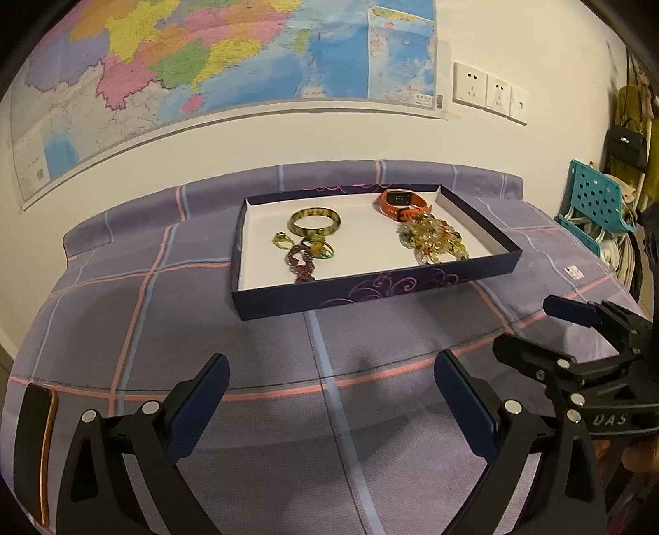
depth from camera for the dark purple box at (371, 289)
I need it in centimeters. Around 20.3 centimeters
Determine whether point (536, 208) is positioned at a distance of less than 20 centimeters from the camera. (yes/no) No
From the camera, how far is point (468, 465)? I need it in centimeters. Around 10.6 centimeters
